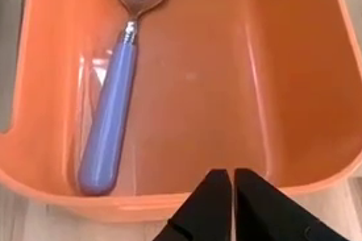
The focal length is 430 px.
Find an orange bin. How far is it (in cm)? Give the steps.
Pixel: (342, 74)
Edge pixels: (20, 49), (358, 49)
Size in pixels = 358 - 20 = 338 px
True size ≈ 14.5 cm
Distance from the camera = focal length * true size / size in pixels = 430 * 14.5 / 338 = 18.4 cm
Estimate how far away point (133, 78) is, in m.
0.243
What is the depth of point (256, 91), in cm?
24.9
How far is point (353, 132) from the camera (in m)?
0.167
